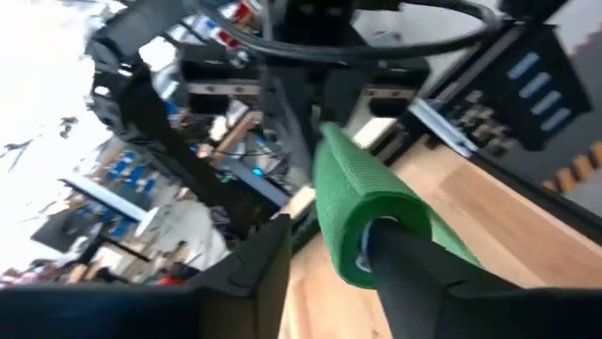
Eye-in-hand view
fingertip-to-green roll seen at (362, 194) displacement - 8 millimetres to the right, 18 millimetres up, 13 millimetres back
